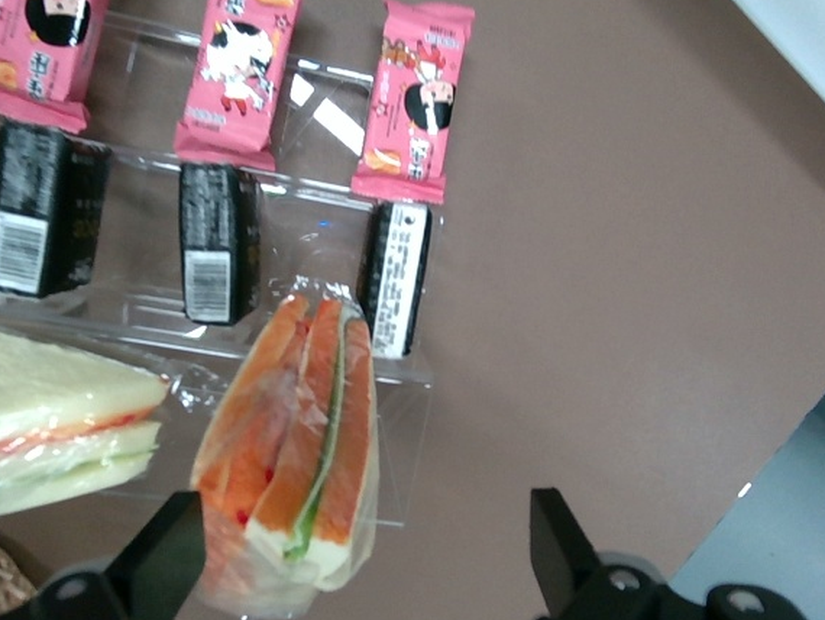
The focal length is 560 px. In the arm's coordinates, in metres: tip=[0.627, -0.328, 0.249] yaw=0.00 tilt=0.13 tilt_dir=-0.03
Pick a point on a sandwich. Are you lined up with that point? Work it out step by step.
Sandwich: at (300, 446)
Going straight down, the gripper lands at: (369, 470)
Gap right in the picture ≈ -0.020 m
Gap up in the picture ≈ 0.007 m
Picture right, in the arm's axes = (cos(yaw), sin(yaw)) = (cos(0.00), sin(0.00)) = (1.000, 0.000)
Picture up, in the arm's axes = (-sin(yaw), cos(yaw)) = (0.000, 1.000)
Move = gap right × picture right + gap up × picture up = -0.020 × (1.000, 0.000) + 0.007 × (0.000, 1.000) = (-0.020, 0.007) m
New position = tip + move = (0.627, -0.328) + (-0.020, 0.007) = (0.607, -0.321) m
Distance to move = √((-0.020)² + 0.007²) = 0.021 m
Lined up (within 0.02 m)? 0.021 ≥ 0.02, so no
